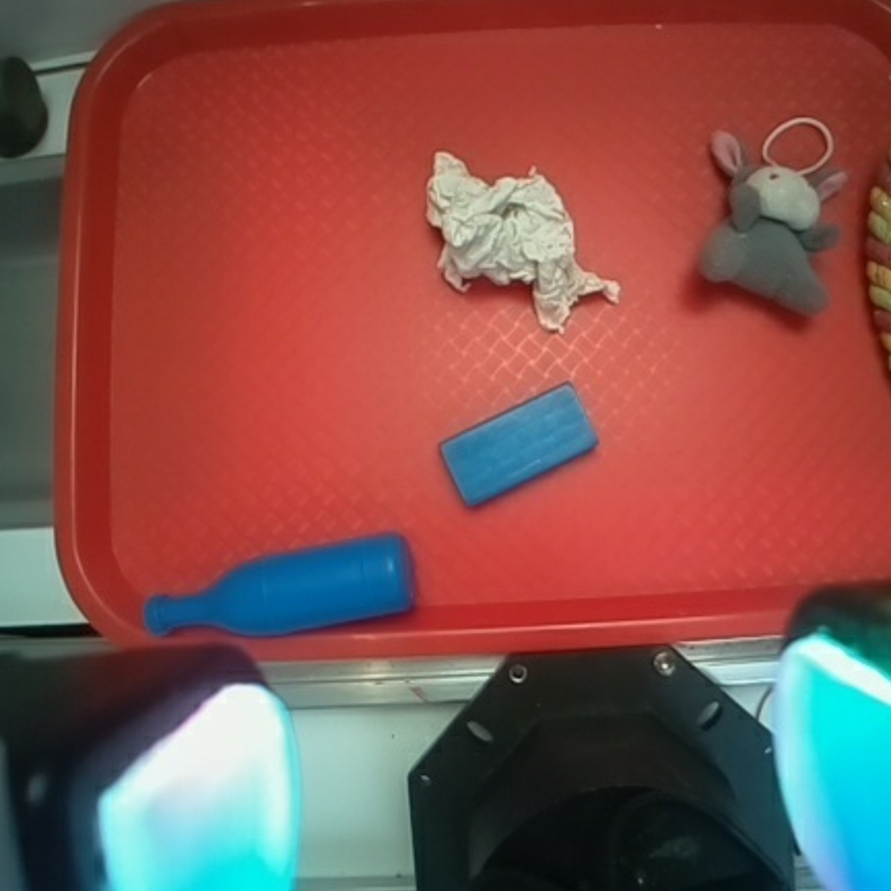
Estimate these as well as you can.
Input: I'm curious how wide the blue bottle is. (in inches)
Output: It's about 1 inch across.
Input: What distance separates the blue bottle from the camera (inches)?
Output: The depth is 10 inches.
